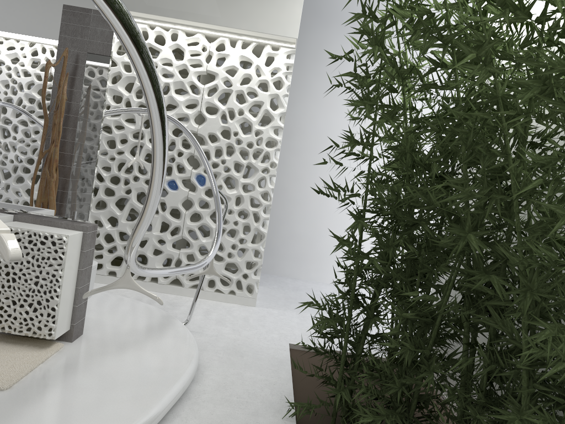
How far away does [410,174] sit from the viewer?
313 centimetres

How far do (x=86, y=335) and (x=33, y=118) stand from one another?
165cm

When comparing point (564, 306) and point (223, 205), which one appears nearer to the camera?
point (564, 306)

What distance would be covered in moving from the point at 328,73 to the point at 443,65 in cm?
584

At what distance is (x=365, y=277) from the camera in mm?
3309

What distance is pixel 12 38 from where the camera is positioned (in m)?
3.51

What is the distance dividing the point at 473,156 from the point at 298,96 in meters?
6.27

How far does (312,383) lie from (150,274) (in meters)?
1.71

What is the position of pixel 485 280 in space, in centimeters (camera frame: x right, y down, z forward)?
(87, 29, 210)

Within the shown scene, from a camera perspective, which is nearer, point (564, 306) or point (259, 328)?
point (564, 306)

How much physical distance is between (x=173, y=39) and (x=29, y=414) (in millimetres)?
4921

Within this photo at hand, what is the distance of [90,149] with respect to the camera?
140 inches

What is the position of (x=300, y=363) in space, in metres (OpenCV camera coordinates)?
(0.16, 1.36, 4.39)

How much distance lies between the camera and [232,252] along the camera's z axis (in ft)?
19.3

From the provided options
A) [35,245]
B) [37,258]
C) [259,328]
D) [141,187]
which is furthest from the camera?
[141,187]

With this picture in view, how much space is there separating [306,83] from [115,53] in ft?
10.8

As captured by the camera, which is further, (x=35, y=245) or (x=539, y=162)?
(x=35, y=245)

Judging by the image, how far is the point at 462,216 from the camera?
92.9 inches

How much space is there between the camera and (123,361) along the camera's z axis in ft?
10.9

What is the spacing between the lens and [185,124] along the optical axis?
5804mm

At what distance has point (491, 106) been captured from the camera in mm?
2216

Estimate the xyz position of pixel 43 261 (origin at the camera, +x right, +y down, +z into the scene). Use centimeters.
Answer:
(-157, 32, 321)

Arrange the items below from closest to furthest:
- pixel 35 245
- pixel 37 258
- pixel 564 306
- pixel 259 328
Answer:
pixel 564 306 < pixel 37 258 < pixel 35 245 < pixel 259 328
